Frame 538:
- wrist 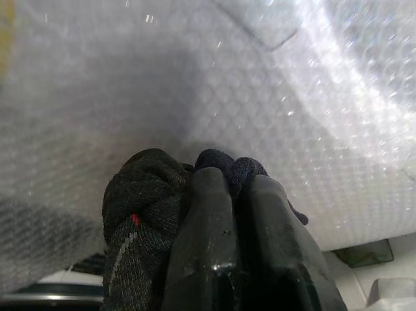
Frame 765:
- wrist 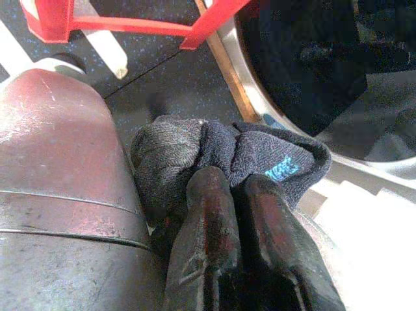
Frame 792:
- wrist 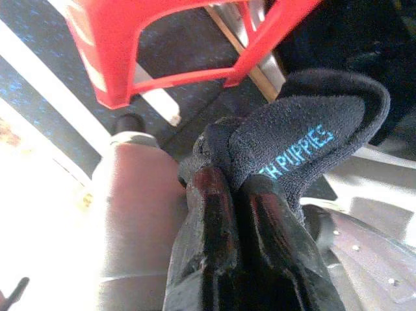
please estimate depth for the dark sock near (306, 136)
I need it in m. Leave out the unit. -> 0.106
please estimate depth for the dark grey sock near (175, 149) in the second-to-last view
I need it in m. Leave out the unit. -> 0.108
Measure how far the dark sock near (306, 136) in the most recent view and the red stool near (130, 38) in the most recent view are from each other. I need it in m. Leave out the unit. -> 0.258
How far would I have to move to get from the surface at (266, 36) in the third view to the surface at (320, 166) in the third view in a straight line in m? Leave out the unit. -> 0.366
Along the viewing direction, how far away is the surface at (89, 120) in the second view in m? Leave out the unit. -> 0.139
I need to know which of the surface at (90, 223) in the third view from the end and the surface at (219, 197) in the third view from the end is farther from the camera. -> surface at (90, 223) in the third view from the end
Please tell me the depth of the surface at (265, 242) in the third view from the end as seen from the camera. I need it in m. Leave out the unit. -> 0.060
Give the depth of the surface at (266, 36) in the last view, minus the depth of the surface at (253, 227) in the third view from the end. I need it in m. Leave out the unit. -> 0.348
